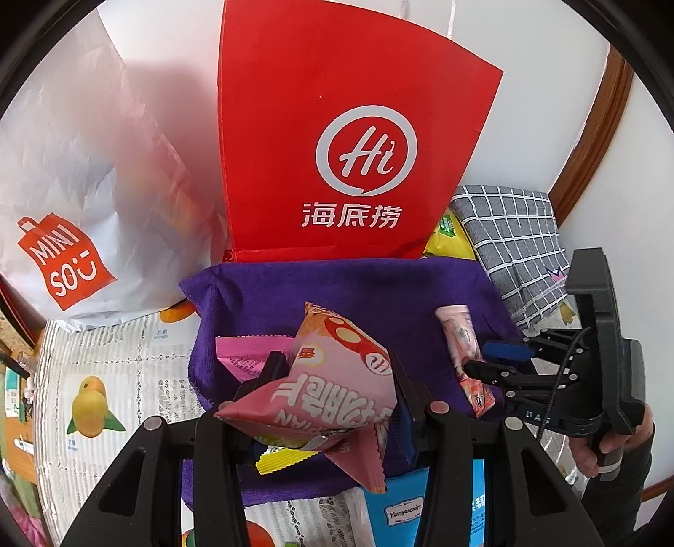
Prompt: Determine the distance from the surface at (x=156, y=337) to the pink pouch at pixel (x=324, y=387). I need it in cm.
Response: 22.4 cm.

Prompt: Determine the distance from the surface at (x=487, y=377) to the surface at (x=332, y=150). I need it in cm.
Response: 22.6 cm.

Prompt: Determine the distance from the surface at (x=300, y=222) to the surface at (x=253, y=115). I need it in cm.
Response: 10.8 cm.

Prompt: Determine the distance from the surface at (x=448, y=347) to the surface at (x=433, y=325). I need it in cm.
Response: 3.2 cm.

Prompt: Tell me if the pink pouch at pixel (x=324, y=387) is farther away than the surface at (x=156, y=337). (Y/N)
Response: N.

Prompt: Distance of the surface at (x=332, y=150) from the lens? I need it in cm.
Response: 17.4 cm.

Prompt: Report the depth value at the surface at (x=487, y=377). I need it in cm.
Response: 18.8 cm.

